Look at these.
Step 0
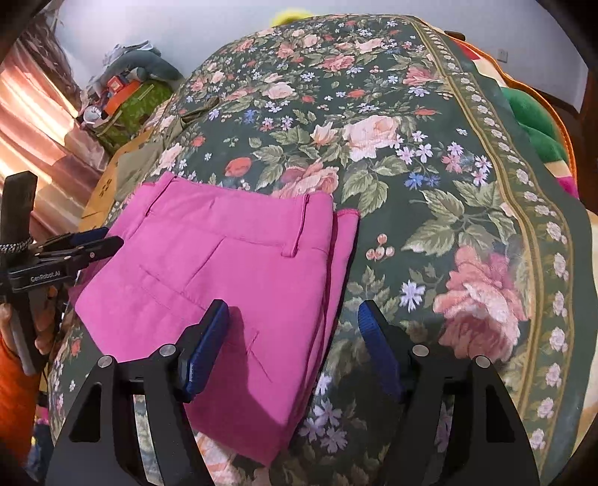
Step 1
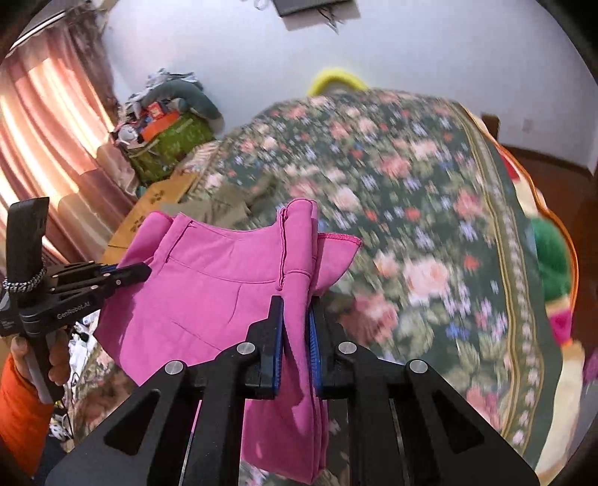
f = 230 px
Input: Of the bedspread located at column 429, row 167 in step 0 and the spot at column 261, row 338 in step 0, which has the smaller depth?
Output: the spot at column 261, row 338 in step 0
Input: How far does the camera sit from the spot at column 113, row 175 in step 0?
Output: about 0.606 m
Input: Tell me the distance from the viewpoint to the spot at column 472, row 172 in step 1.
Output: about 0.266 m
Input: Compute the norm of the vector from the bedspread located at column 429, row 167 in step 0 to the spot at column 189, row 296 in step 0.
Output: about 0.180 m
